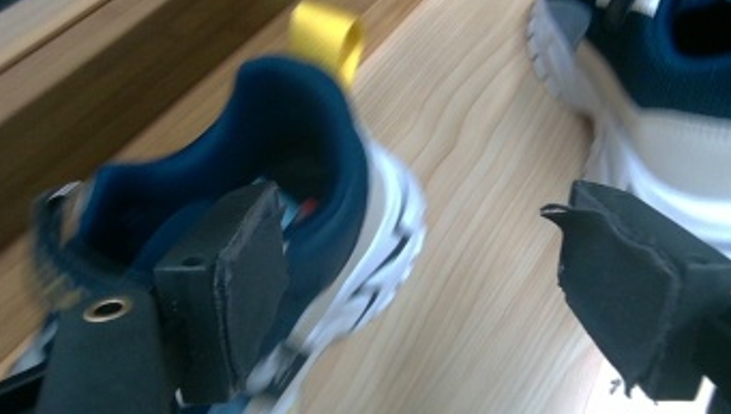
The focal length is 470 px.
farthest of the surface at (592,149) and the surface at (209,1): The surface at (209,1)
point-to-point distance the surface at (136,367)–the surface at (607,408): 180 mm
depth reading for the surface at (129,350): 65 mm
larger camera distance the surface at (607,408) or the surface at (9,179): The surface at (9,179)
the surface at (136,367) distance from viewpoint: 62 mm
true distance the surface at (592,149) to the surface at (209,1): 285 mm
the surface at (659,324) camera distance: 72 mm
